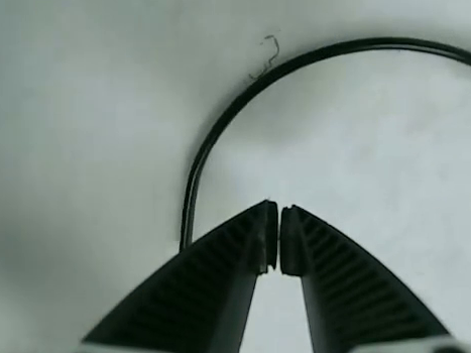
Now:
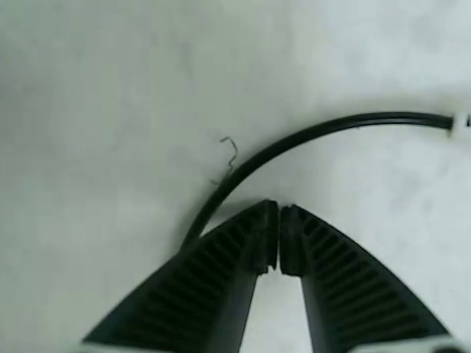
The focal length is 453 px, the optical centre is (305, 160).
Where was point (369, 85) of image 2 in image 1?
[412, 11]
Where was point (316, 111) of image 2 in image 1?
[356, 25]
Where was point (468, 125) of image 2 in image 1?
out of view
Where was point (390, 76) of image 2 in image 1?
[434, 6]
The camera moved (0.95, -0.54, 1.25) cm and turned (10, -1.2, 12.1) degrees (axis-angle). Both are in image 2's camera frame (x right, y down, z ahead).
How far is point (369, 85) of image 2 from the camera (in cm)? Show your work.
In image 1: (412, 11)
Lens distortion: small
Corrected for the turn = (412, 11) rotated by (-10, 1.2, -12.1) degrees = (393, 75)
Disparity in x = 393 − 369 = 24 px
Pixels from centre = 393 − 305 = 88 px
Depth = (focal length × move right − pixels from centre × move ahead) ÷ disparity = (453 × 0.95 − 88 × 1.25) ÷ 24 = (430.35 − 110) ÷ 24 = 320.35 ÷ 24 = 13.3 cm
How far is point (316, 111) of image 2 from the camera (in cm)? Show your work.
In image 1: (356, 25)
Lens distortion: small
Corrected for the turn = (356, 25) rotated by (-10, 1.2, -12.1) degrees = (343, 99)
Disparity in x = 343 − 316 = 27 px
Pixels from centre = 343 − 305 = 38 px
Depth = (focal length × move right − pixels from centre × move ahead) ÷ disparity = (453 × 0.95 − 38 × 1.25) ÷ 27 = (430.35 − 47.5) ÷ 27 = 382.85 ÷ 27 = 14.2 cm
